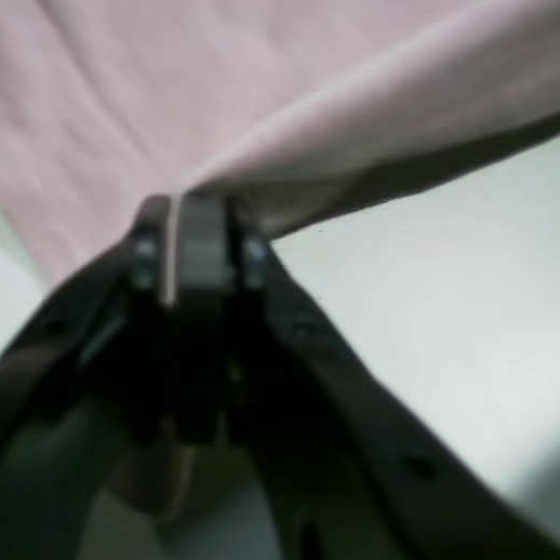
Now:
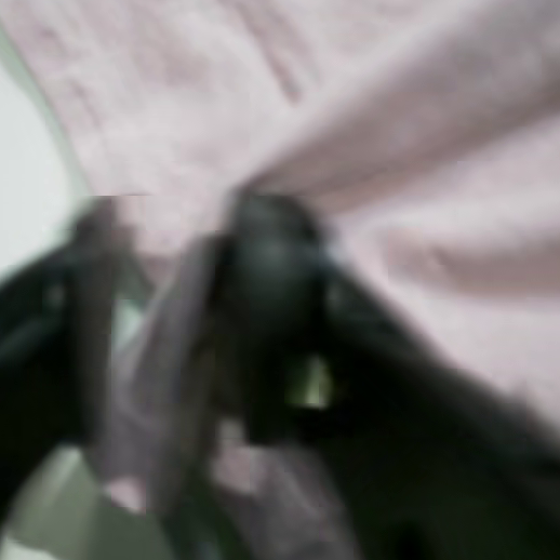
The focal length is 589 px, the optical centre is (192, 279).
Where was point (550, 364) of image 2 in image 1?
out of view
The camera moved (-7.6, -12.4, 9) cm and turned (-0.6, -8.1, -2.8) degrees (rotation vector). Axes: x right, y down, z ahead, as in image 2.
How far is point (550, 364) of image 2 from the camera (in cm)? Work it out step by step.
Match in image 1: out of view, so can't triangulate
Estimated depth ~ 11.8 cm
